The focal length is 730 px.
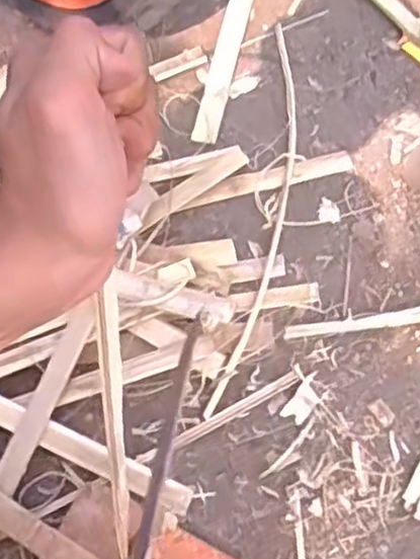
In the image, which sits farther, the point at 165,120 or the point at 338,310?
the point at 165,120

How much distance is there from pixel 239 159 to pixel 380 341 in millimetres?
254

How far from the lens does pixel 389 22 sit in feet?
3.142

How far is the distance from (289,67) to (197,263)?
305mm

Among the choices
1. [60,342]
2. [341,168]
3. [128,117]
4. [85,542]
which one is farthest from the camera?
[341,168]

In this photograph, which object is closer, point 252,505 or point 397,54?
point 252,505

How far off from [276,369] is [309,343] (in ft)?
0.143

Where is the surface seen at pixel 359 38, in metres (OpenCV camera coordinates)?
(0.198, -0.318, 0.951)

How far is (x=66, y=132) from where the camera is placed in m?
0.255

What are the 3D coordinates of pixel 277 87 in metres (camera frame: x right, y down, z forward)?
(0.086, -0.244, 0.917)

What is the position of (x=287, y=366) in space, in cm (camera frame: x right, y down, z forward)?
(8.2, 9.0, 78.9)

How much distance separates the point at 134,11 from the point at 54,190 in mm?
601

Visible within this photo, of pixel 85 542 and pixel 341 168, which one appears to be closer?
pixel 85 542

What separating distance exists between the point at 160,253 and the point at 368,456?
0.298 meters

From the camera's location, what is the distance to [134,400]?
0.754 m

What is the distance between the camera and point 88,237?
0.268 meters

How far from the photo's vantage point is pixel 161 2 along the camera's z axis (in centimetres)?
77.6

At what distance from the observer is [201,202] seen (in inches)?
33.95

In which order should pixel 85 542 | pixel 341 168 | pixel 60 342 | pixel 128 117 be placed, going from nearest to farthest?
pixel 128 117
pixel 85 542
pixel 60 342
pixel 341 168

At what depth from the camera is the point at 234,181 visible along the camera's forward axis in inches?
33.85

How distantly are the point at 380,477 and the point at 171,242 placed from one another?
33.0 cm

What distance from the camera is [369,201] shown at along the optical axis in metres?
0.850

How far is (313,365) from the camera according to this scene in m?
0.793
